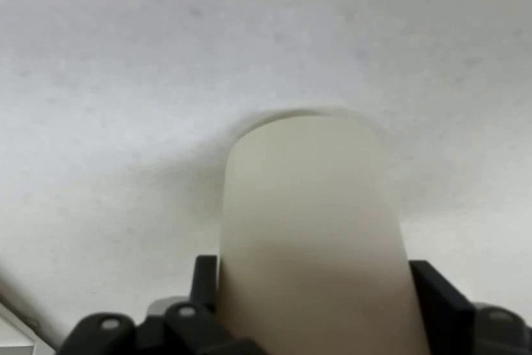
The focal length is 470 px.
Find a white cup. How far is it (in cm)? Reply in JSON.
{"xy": [314, 221], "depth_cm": 13.4}
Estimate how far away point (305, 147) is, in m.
0.150
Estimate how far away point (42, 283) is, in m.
0.279
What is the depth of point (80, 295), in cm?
29.5
